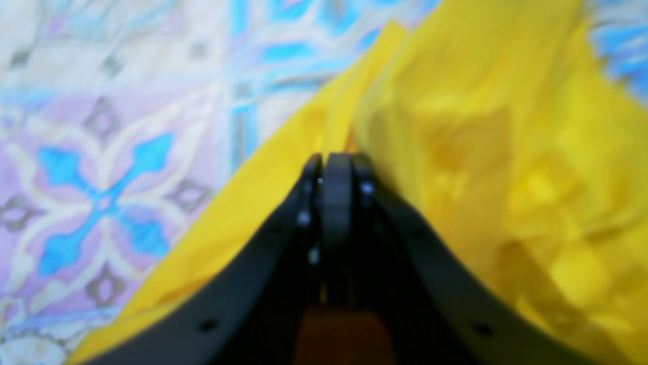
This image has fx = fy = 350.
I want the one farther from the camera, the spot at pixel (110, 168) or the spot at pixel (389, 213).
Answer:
spot at pixel (110, 168)
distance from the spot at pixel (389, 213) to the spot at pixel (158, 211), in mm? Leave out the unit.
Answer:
87
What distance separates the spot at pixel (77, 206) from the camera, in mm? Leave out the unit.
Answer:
130
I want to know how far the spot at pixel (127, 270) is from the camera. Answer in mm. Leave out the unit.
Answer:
128
